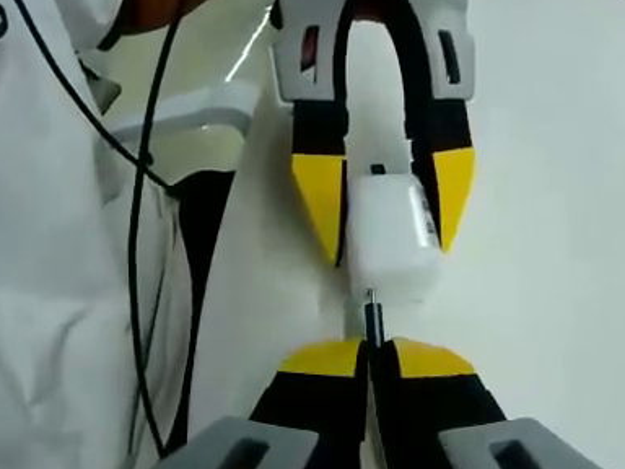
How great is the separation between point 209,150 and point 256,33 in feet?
6.561

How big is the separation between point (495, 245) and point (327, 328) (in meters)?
0.096

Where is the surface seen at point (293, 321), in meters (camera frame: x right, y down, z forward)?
(-0.009, 0.039, 0.153)

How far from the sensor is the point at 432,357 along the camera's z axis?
0.314ft

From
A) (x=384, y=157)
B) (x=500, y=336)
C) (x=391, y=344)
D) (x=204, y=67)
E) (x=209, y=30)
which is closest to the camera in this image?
(x=391, y=344)

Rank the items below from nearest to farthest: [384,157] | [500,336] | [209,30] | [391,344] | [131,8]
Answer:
1. [391,344]
2. [500,336]
3. [384,157]
4. [131,8]
5. [209,30]

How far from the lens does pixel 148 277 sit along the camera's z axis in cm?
26.4

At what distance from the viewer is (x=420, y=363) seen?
0.093 meters

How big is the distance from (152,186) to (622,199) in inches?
16.27

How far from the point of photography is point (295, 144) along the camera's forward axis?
0.140m

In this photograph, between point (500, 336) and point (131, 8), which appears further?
point (131, 8)

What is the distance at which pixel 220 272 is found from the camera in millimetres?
170

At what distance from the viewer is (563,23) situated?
342mm

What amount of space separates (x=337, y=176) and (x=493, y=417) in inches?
4.24

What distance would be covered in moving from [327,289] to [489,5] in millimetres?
472

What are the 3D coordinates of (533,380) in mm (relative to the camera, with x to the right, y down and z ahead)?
(93, 69, 121)

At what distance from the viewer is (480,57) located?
271 millimetres

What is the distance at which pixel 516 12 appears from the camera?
14.01 inches

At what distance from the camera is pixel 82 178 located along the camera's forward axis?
0.696ft

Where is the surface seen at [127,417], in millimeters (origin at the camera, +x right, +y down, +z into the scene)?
(-147, 142, 209)

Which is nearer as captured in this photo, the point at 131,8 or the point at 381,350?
the point at 381,350

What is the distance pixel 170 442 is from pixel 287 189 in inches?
9.07
